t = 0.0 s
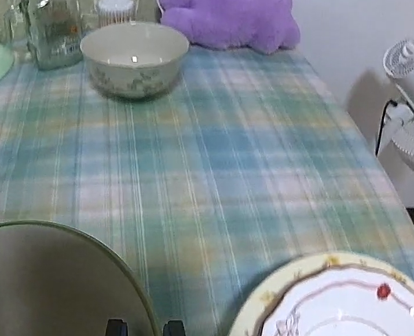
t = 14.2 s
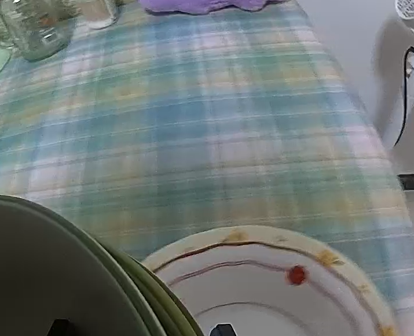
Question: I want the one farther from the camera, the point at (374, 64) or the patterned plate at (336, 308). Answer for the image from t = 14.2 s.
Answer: the point at (374, 64)

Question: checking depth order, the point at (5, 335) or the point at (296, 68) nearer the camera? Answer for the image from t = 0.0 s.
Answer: the point at (5, 335)

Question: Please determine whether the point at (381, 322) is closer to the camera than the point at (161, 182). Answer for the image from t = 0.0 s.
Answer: yes

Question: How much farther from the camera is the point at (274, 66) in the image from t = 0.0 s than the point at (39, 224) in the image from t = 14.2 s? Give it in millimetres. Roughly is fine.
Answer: 457 mm

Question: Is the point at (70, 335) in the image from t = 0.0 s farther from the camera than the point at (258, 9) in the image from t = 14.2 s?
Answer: no

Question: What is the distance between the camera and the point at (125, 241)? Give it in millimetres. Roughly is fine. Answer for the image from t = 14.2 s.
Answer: 285 mm

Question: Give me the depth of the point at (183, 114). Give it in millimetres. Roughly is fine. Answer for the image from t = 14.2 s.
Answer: 372 mm

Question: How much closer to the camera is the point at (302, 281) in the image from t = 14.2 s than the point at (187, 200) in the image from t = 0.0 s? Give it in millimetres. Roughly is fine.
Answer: 121 mm

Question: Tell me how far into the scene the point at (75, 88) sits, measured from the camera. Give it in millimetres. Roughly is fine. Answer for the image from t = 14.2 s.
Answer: 426 mm

